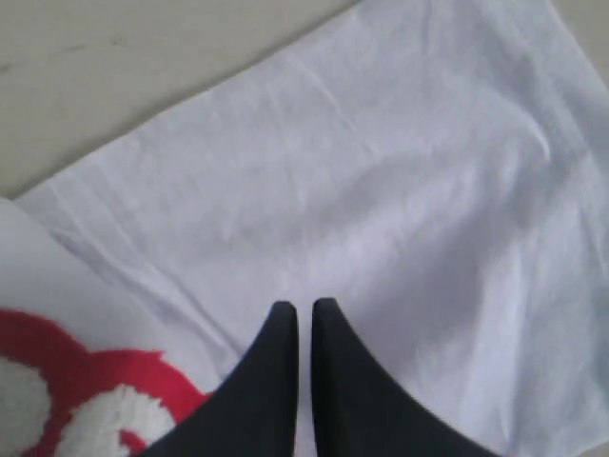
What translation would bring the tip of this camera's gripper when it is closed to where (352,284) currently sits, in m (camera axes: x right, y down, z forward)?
(0.018, -0.005, 0.048)

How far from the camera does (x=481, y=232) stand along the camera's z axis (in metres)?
0.163

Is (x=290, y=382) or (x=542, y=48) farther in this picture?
(x=542, y=48)

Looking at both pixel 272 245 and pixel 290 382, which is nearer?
pixel 290 382

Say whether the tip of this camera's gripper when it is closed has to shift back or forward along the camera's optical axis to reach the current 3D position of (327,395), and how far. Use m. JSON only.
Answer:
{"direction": "back", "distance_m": 0.044}

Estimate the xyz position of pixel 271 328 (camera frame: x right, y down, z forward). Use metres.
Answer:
(-0.007, 0.025, 0.098)

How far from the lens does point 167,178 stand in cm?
17.9

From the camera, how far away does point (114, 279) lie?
175mm

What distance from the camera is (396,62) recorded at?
6.65 inches

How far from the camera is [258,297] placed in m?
0.170

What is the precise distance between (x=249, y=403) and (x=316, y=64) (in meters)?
0.131

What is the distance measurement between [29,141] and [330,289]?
132mm

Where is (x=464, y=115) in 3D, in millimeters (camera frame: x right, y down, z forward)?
(56, -32, 165)

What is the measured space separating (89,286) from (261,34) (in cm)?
11.2

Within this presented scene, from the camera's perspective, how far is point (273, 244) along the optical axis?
0.172m

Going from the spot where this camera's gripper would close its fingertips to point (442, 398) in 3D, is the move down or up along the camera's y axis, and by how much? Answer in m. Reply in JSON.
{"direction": "down", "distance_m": 0.034}

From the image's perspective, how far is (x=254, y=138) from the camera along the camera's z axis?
0.575 ft

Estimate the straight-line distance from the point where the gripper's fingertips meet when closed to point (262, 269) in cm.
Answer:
5.4

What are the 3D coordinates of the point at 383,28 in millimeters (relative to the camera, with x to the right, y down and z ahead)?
(29, -65, 170)

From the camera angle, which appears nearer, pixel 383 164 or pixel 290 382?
pixel 290 382

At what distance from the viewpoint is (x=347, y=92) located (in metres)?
0.171

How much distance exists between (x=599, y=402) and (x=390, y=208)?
0.306 feet

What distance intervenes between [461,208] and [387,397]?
0.339ft

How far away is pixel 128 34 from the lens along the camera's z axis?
0.184 metres

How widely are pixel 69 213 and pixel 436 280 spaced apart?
0.454ft
